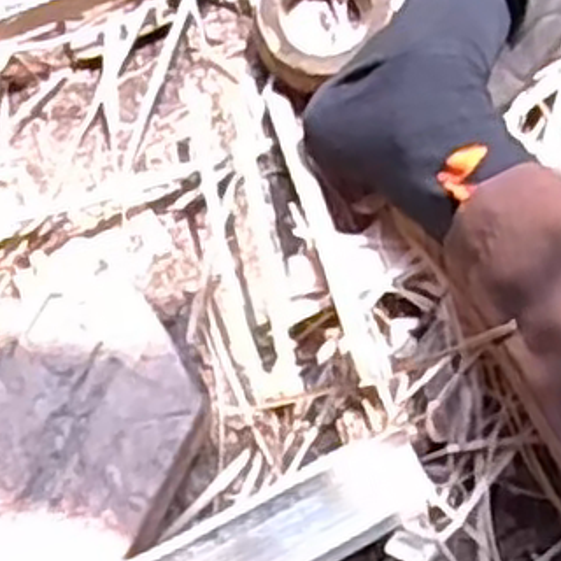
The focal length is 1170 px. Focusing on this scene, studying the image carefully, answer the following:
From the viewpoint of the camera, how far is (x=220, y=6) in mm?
779

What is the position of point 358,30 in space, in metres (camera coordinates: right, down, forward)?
(0.052, -0.165, 0.766)

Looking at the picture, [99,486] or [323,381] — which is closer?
[99,486]

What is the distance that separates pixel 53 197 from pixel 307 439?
220mm

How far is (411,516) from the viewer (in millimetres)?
638

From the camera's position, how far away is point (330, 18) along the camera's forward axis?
0.772 m

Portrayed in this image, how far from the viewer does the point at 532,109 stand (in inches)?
28.51

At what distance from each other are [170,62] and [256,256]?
15.6cm

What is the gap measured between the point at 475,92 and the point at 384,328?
14.2 centimetres

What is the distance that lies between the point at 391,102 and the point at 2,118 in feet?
0.865

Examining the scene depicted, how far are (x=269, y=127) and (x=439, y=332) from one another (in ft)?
0.577

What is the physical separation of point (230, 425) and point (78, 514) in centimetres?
10.6

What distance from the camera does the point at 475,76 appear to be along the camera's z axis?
65.3 centimetres

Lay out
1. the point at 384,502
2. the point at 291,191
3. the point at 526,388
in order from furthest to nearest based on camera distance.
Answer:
the point at 291,191, the point at 384,502, the point at 526,388

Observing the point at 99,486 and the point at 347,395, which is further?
the point at 347,395

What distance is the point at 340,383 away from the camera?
674 mm

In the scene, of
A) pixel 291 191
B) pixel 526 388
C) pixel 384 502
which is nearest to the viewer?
pixel 526 388

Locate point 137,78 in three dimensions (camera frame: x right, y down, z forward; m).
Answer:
(-0.093, -0.132, 0.763)

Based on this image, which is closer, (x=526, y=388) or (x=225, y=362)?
(x=526, y=388)

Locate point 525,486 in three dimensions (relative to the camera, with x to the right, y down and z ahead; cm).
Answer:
(13.3, 11.1, 64.3)

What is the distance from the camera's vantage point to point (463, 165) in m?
0.609

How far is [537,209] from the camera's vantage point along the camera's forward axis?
1.862 ft

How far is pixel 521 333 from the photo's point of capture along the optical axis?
57.2 cm
